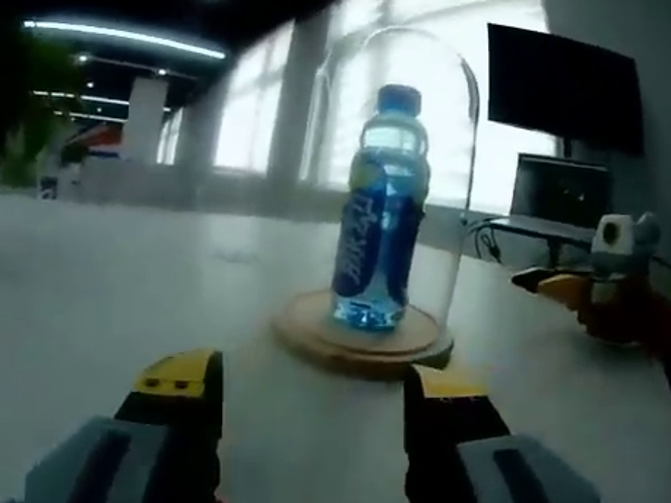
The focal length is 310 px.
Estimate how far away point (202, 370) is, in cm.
9.0
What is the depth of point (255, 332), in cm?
24.9
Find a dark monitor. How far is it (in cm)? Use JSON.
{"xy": [573, 91], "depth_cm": 71.2}
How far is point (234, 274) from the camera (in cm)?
41.1
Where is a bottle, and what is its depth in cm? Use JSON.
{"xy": [389, 180], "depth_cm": 23.7}
